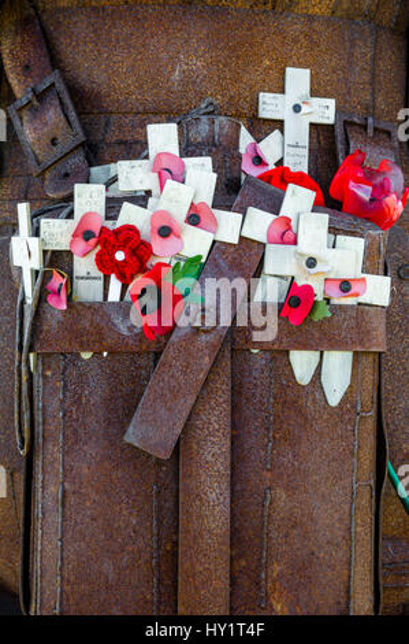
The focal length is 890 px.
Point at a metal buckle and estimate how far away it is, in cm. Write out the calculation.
Position in the image: (37, 103)
Opposite edges: (47, 77), (48, 167)
Size in the image = √((48 - 47)² + (167 - 77)²) = 90 px
Real size ≈ 8.5 cm
Distance = focal length · real size / size in the image = 890 · 8.5 / 90 = 84.1 cm
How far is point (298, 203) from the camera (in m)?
0.792
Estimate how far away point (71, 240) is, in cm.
78.0
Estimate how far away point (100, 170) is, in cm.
84.8
